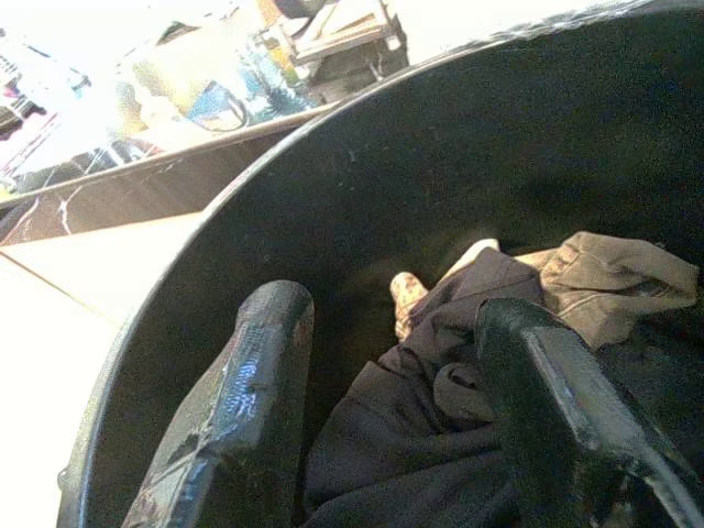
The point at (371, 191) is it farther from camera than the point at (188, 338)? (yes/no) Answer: yes
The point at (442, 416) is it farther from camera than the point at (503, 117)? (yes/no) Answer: no
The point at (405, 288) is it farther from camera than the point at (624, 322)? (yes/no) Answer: yes
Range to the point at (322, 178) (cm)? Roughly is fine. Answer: approx. 25 cm
